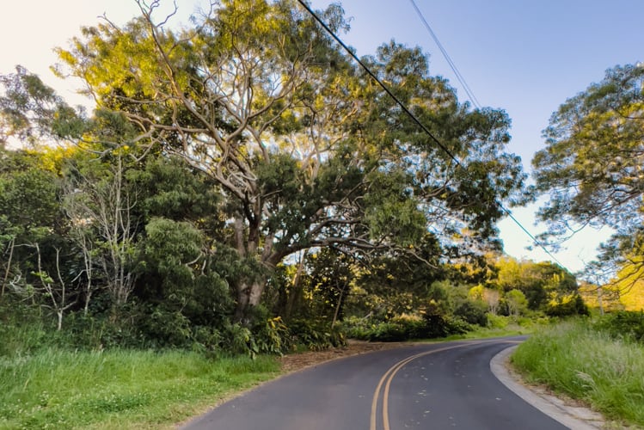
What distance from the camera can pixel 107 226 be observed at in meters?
10.8

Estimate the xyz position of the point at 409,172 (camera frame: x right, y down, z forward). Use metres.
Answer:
(3.31, -1.60, 13.67)

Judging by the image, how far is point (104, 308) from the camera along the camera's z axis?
11.0m

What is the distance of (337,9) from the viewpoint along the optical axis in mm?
11375

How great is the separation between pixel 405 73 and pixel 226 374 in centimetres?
1278

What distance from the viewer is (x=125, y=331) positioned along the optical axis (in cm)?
1054

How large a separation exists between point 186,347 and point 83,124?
25.4ft

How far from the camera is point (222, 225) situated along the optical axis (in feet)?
52.9

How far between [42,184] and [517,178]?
1626 cm

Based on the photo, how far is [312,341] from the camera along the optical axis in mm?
18032

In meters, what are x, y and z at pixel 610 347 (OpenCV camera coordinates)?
(6.93, 3.18, 8.71)

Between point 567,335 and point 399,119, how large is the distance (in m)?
9.40

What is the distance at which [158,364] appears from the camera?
9131 millimetres

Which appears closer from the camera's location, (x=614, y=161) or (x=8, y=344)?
(x=8, y=344)

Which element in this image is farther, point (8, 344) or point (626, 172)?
point (626, 172)

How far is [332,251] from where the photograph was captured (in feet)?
67.6

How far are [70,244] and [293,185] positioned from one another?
7354 millimetres

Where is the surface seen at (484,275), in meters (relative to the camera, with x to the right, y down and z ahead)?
(8.66, 3.23, 19.28)

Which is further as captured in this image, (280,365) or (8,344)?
(280,365)

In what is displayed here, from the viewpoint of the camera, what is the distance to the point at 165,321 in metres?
11.1

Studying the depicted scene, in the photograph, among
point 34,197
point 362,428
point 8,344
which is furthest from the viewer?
point 34,197

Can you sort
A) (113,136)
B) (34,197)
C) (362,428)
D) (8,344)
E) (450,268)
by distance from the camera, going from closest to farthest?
1. (362,428)
2. (8,344)
3. (34,197)
4. (113,136)
5. (450,268)

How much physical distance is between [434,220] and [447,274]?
3.84 m
